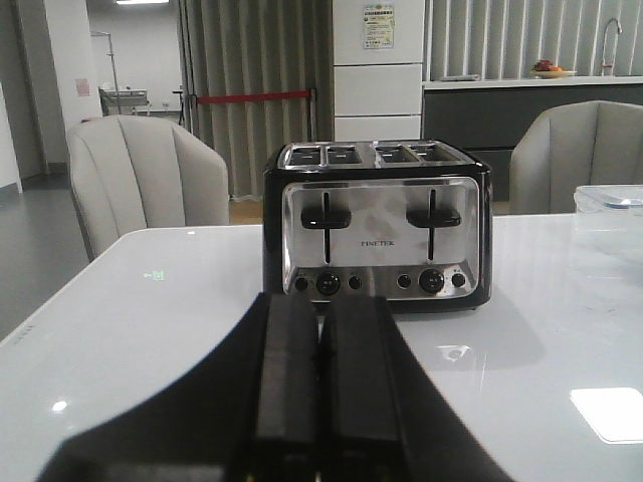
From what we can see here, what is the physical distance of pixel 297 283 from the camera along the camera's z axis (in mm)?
548

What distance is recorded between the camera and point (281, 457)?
0.228 ft

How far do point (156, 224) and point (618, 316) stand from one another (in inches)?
51.75

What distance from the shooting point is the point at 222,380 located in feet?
0.255

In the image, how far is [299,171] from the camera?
0.529 metres

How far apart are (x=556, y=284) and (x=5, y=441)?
61.2 centimetres

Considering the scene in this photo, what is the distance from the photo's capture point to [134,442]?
0.061 m

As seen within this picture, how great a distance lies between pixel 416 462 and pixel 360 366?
22mm

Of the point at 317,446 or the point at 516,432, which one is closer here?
the point at 317,446

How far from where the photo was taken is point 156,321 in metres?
0.573

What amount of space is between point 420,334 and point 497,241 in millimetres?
342

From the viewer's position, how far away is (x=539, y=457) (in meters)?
0.358

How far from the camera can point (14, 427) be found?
15.91 inches

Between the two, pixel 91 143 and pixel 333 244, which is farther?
pixel 91 143

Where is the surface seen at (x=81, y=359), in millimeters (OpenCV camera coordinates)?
(-243, 143, 502)

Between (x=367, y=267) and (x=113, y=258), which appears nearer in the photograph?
(x=367, y=267)

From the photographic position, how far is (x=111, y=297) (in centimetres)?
64.3

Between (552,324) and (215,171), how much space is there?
3.966ft

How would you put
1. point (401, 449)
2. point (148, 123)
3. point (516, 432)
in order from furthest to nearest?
point (148, 123) > point (516, 432) > point (401, 449)

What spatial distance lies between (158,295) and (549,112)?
4.959 ft

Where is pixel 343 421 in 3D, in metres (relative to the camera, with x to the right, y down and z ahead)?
(0.003, 0.029, 0.072)

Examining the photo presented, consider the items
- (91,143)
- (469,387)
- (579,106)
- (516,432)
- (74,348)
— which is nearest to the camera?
(516,432)

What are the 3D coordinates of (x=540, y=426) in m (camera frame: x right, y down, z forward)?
(0.170, 0.162, 0.389)
